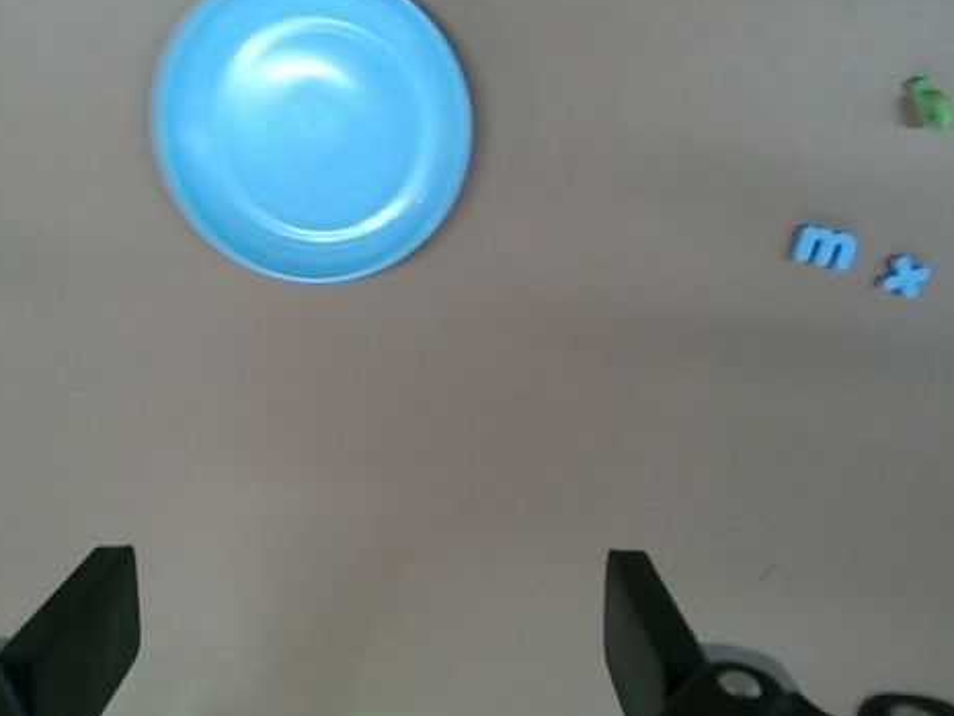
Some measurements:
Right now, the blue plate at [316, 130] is 16 in from the gripper tips.
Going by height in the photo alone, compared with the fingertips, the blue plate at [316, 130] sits higher.
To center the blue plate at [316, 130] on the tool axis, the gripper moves 2 in to the left and 5 in up.
